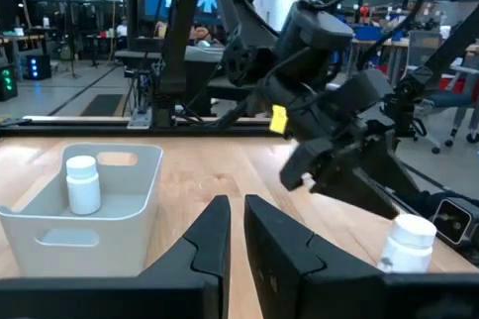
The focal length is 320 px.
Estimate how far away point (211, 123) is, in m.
0.793
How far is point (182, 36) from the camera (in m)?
0.646
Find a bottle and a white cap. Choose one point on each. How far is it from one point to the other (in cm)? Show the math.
Bottle: at (84, 188), depth ~ 42.7 cm
White cap: at (414, 230), depth ~ 28.4 cm
Difference across the image ~ 34.8 cm
Depth difference = 42.7 - 28.4 = 14.3 cm
Distance = sqrt(difference across the image**2 + depth difference**2) = sqrt(34.8**2 + 14.3**2) = 37.6 cm
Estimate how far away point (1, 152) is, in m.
0.642
